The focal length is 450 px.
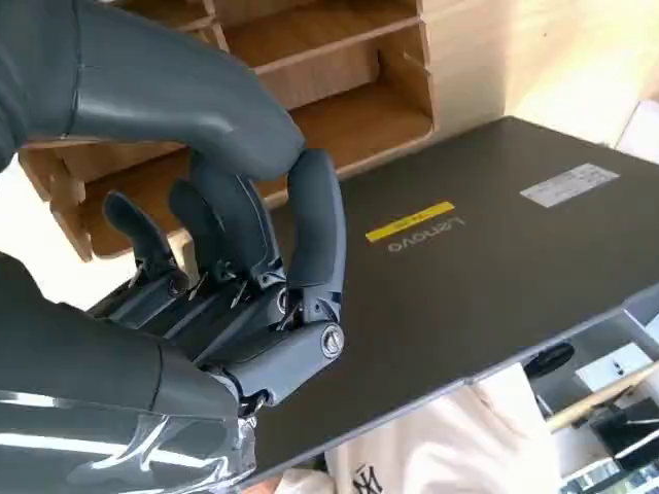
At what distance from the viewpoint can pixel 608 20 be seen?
18.62 inches

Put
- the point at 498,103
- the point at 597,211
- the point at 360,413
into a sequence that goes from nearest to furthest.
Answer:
1. the point at 360,413
2. the point at 597,211
3. the point at 498,103

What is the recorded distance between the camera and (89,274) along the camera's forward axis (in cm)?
39.6

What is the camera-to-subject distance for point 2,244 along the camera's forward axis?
335 mm

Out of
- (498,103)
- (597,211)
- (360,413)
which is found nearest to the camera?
(360,413)

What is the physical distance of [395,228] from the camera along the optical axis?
364 mm

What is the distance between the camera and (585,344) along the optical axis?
126.38 inches

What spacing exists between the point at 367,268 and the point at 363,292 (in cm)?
2.8

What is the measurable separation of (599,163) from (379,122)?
0.226 metres

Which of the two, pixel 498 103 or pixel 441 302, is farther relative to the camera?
pixel 498 103

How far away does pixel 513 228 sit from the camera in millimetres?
331

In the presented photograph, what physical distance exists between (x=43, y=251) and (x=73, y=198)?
161 millimetres

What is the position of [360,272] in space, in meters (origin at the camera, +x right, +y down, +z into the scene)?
(0.022, 0.019, 0.329)

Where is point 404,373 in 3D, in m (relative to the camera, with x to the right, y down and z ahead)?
(0.041, 0.070, 0.248)

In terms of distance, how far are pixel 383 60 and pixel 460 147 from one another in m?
0.204

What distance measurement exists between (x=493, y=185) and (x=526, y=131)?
11.1cm

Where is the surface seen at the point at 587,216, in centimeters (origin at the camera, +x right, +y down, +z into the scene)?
(18.1, -2.1, 32.4)

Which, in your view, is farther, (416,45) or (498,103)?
(498,103)

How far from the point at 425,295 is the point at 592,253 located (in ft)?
0.355

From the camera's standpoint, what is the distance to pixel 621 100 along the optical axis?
1.939ft

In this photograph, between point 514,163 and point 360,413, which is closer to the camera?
point 360,413

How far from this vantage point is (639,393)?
3267mm

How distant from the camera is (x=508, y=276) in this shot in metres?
0.292
